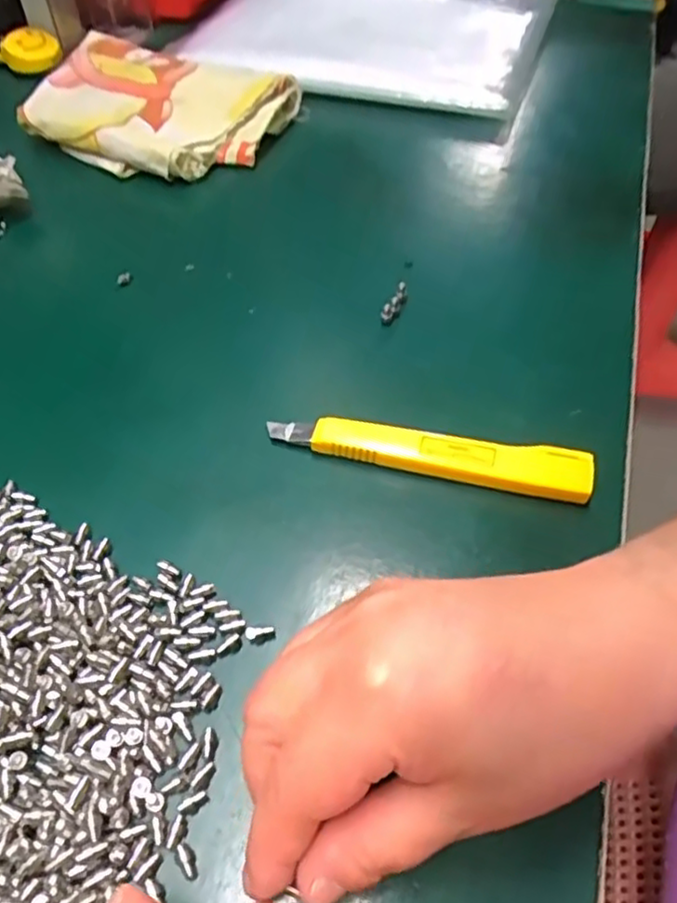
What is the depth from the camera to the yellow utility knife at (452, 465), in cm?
28.1
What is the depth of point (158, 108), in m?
0.434
